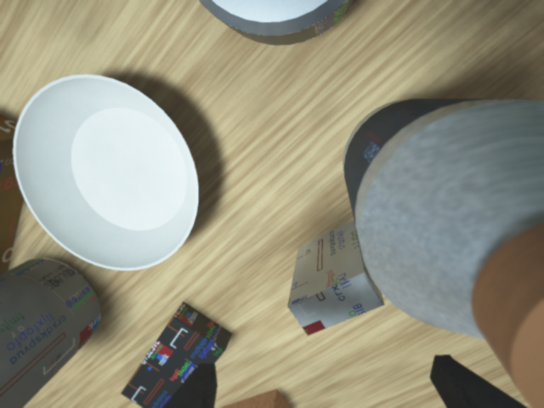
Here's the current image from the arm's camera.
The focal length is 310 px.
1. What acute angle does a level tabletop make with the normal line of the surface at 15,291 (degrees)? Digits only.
0
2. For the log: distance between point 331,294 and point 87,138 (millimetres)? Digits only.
164
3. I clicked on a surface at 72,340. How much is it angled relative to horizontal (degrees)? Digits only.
90
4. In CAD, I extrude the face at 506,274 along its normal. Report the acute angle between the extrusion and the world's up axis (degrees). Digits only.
90
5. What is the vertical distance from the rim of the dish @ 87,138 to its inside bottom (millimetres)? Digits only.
23
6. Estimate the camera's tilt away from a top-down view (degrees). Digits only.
21
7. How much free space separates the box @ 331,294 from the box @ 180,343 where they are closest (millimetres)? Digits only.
77
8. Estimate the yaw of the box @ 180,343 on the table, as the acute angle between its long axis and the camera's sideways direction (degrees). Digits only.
57
